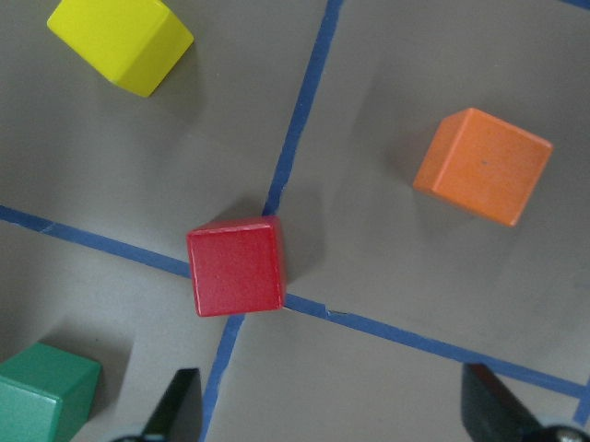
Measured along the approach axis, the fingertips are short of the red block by 3.1in.
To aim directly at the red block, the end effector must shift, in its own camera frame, up.
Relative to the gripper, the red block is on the left.
